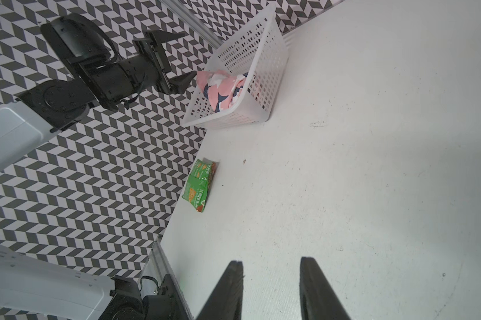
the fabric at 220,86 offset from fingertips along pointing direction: 43.7 cm
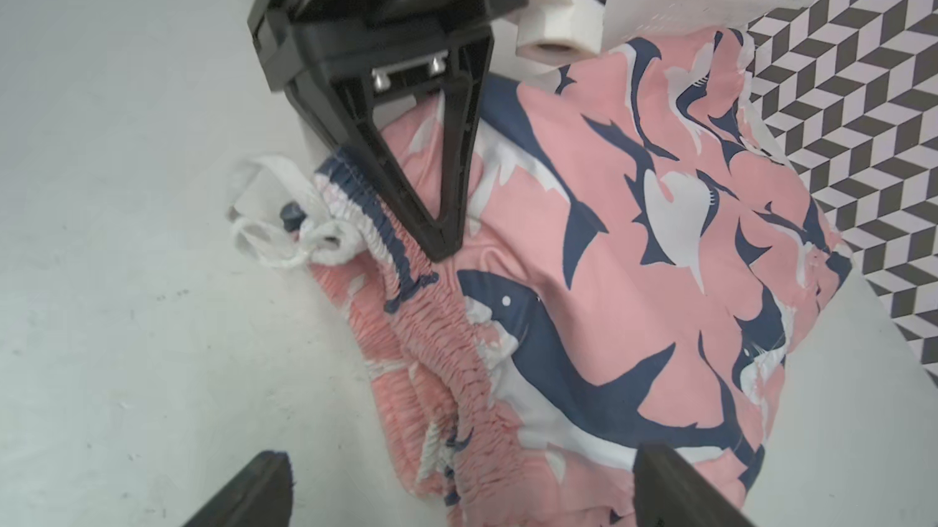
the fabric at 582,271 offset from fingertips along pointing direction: 8.7 cm
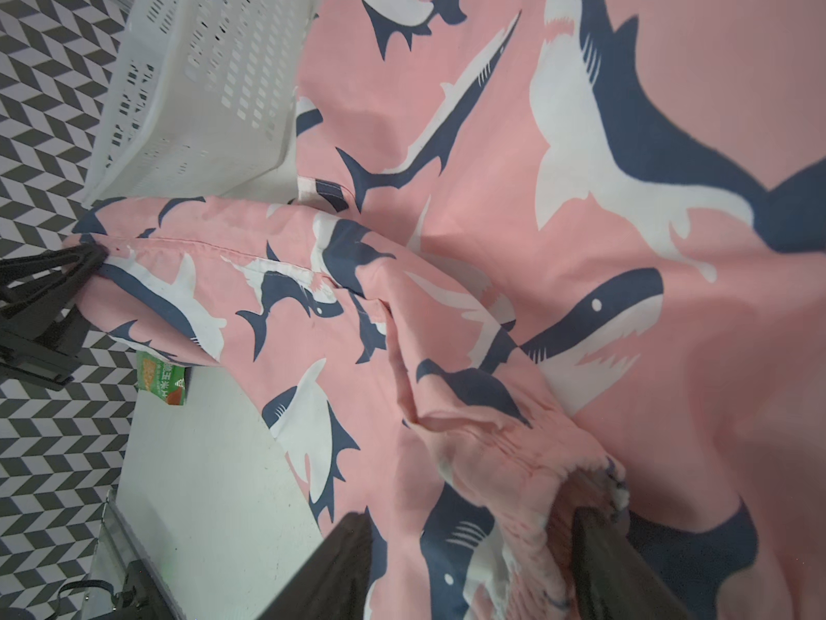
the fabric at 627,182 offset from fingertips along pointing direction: 6.3 cm
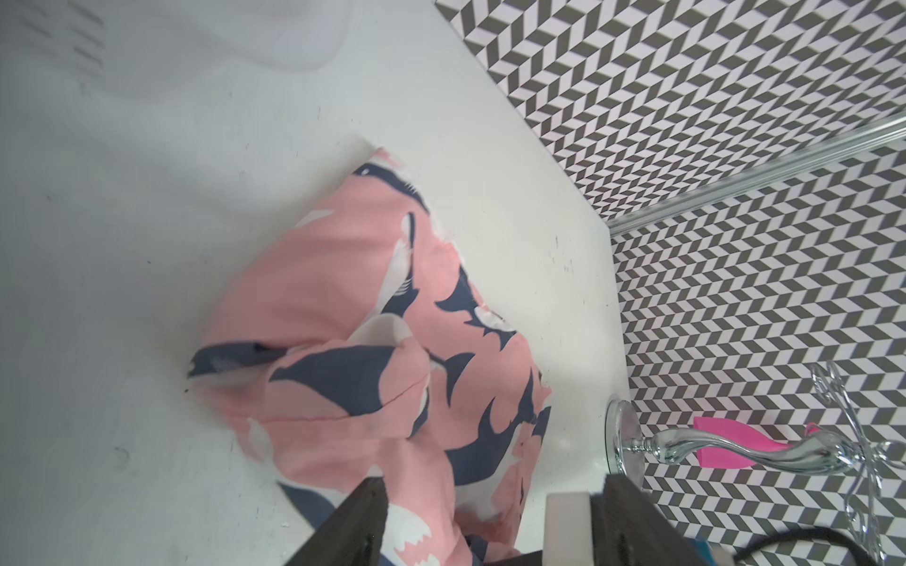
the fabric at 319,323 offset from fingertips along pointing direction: 7.5 cm
